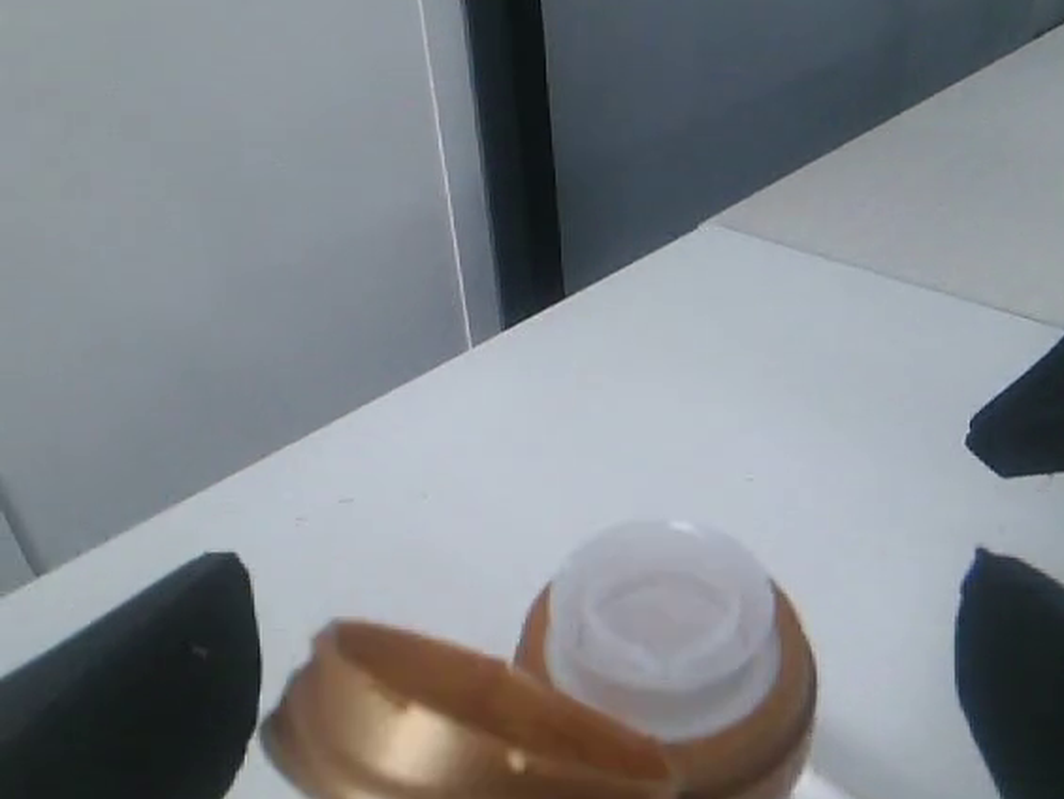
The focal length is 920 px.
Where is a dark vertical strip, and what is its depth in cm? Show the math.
Position in the image: (503, 12)
Endpoints: (483, 143), (551, 136)
Apparent size = √((551 − 483)² + (143 − 136)²) = 68 px
Real size ≈ 7.4 cm
Distance = focal length × real size ÷ apparent size = 920 × 7.4 ÷ 68 = 100.1 cm
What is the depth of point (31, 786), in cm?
7.5
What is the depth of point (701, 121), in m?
1.206
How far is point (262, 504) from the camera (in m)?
0.522
